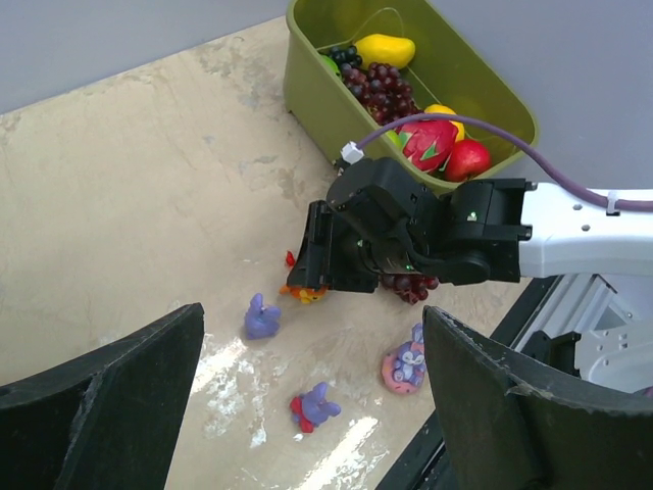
Operator: Could you tell me how far to the left or right the small purple bunny toy at x=261, y=316 is from the fingers in centimetres? Spell it out.
Robot: seven centimetres left
Operator: Moving forward 9.1 centimetres along where it's aimed, does the hand stay short of the small purple bunny toy at x=261, y=316?
Robot: yes
